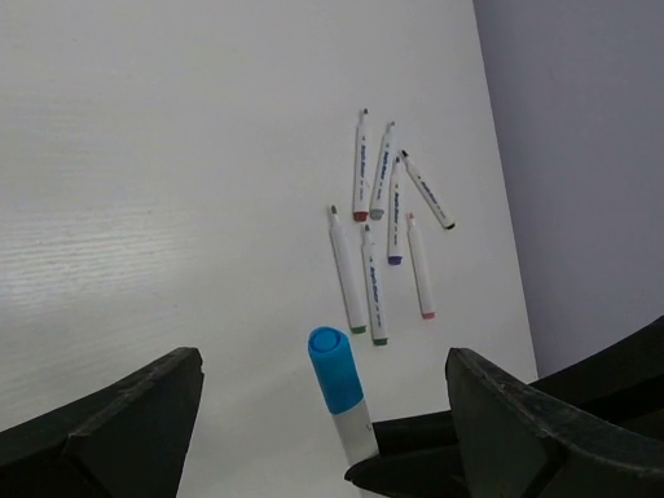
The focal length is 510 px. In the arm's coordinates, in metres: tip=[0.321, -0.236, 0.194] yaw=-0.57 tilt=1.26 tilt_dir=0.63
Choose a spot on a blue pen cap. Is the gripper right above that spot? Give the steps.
Blue pen cap: at (329, 346)
Spot straight below the gripper: (322, 355)
Gap right in the image ≈ 0.001 m
Gap up in the image ≈ 0.003 m
Image right, in the arm's axes = (cos(yaw), sin(yaw)) = (cos(-0.57), sin(-0.57)) = (0.842, -0.540)
Image up, in the arm's axes = (-sin(yaw), cos(yaw)) = (0.540, 0.842)
Move = gap right * image right + gap up * image up = 0.001 * (0.842, -0.540) + 0.003 * (0.540, 0.842) = (0.002, 0.002) m
New position = tip + move = (0.321, -0.236) + (0.002, 0.002) = (0.323, -0.234) m
Distance to move = sqrt(0.002^2 + 0.002^2) = 0.003 m
Lined up (within 0.02 m)? 0.003 < 0.02, so yes
